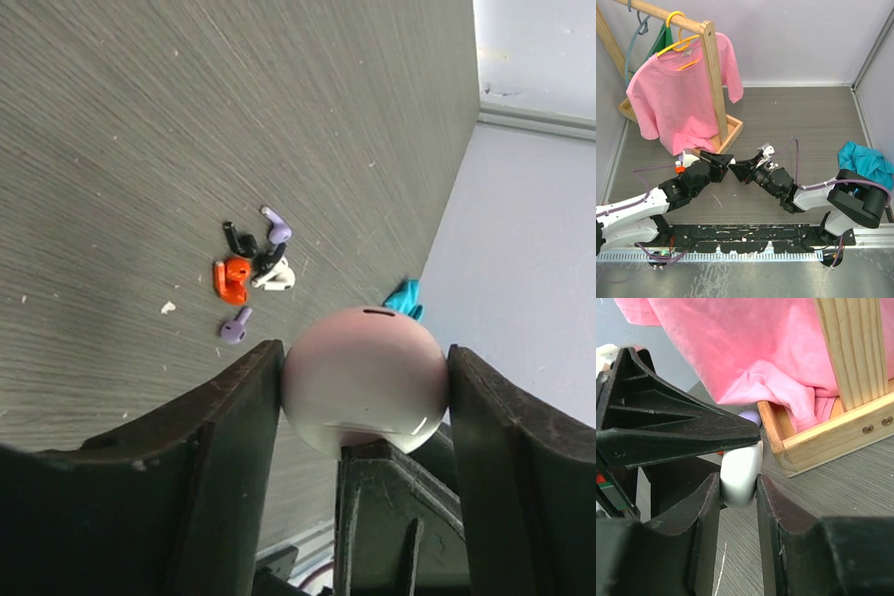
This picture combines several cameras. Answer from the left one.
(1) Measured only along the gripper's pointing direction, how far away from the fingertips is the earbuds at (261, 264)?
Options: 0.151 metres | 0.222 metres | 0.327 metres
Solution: 0.151 metres
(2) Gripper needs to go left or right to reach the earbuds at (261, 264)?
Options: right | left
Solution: left
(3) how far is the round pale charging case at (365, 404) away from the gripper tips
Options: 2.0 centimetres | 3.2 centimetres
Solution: 2.0 centimetres
